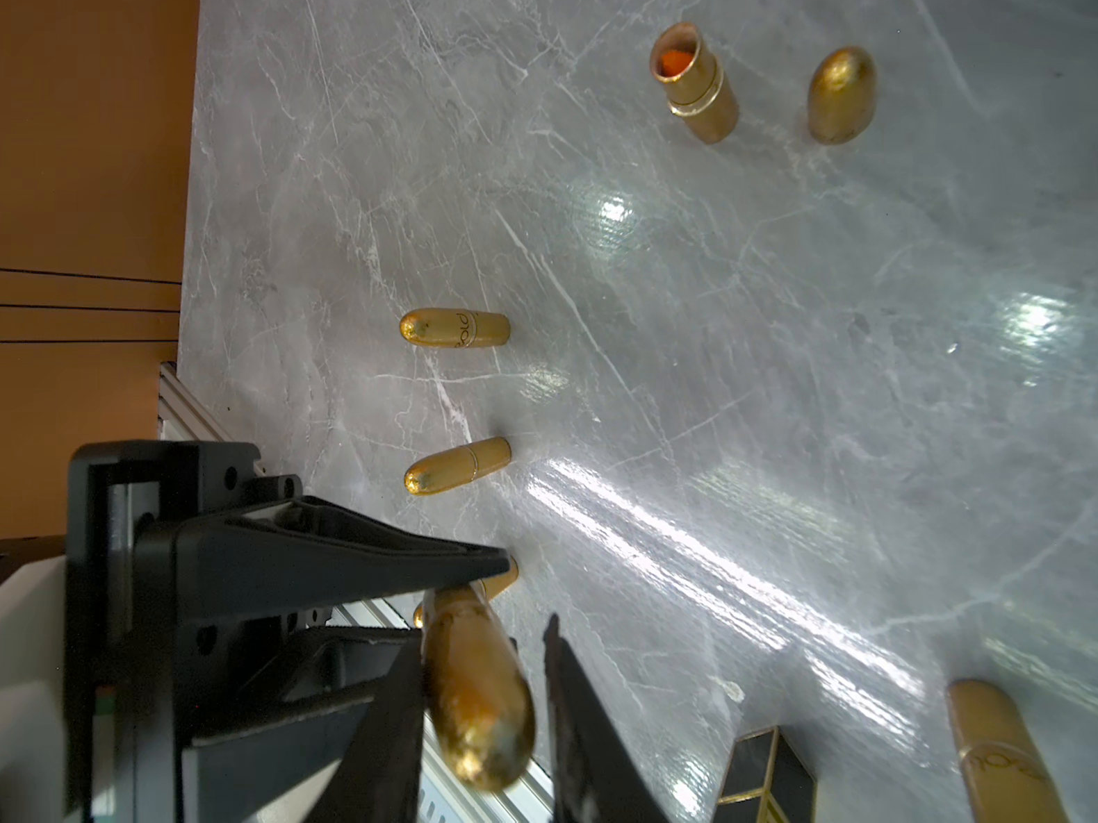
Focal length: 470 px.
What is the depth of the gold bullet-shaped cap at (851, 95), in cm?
14.5
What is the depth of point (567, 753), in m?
0.074
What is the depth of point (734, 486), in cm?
20.4
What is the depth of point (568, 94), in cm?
23.6
